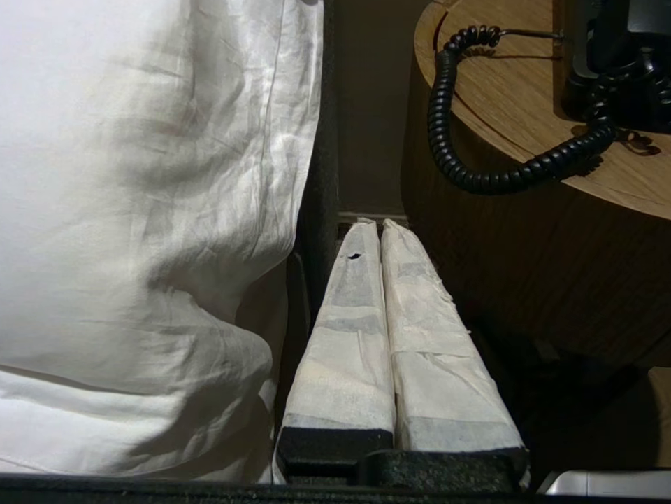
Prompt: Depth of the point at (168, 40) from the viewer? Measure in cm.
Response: Approximately 25.9 cm.

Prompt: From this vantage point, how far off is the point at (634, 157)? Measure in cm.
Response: About 29.4 cm.

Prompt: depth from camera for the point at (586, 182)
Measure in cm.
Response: 27.3 cm or so.

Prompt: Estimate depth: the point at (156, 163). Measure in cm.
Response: Close to 23.9 cm.

